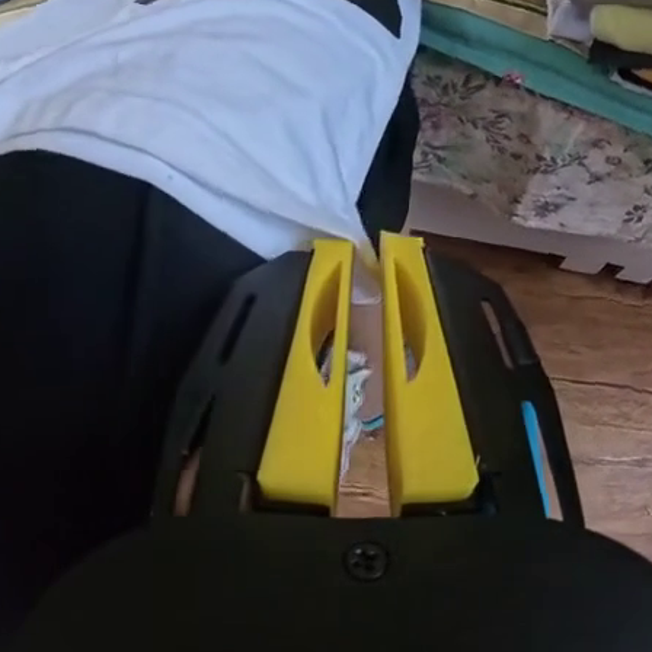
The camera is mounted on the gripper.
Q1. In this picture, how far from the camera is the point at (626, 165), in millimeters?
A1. About 358 millimeters.

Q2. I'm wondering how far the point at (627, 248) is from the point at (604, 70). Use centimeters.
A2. About 47.0 centimeters.

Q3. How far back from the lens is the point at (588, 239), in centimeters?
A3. About 61.8 centimeters.

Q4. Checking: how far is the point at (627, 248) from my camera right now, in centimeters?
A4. About 60.4 centimeters.

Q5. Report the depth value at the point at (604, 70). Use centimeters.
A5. About 25.8 centimeters.

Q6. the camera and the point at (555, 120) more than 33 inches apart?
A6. No.

